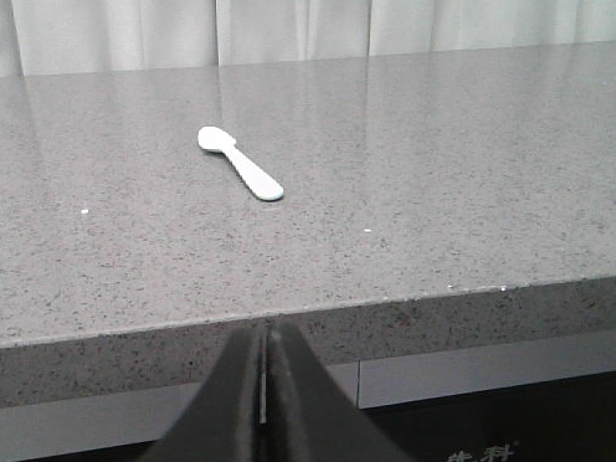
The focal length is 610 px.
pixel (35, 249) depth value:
39 cm
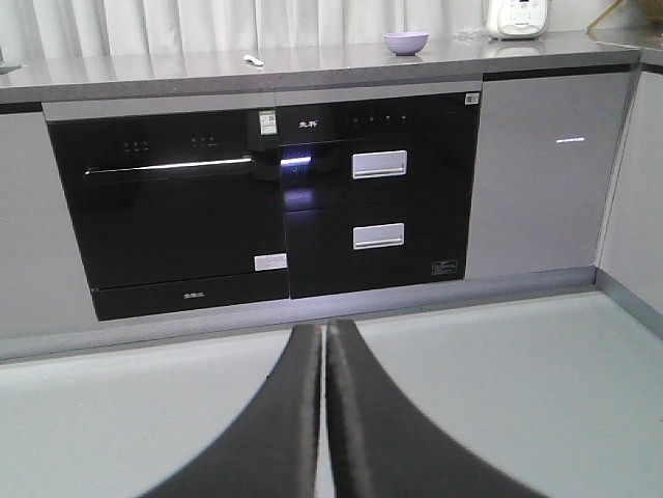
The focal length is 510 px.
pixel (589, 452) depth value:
119 cm
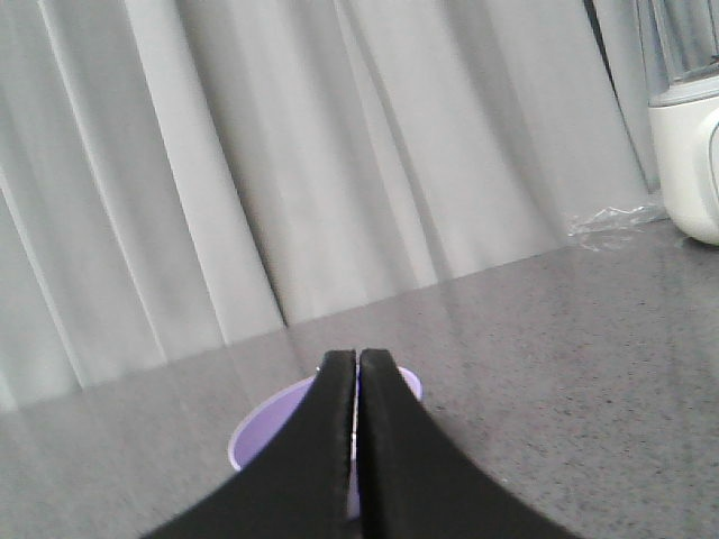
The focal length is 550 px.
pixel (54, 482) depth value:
55 cm
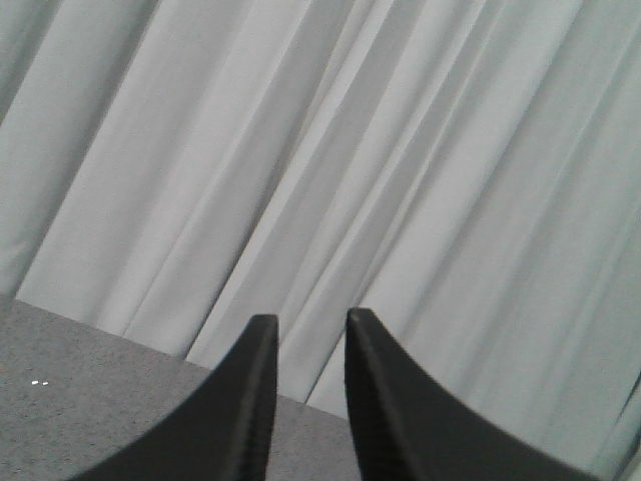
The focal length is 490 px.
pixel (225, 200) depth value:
79 cm
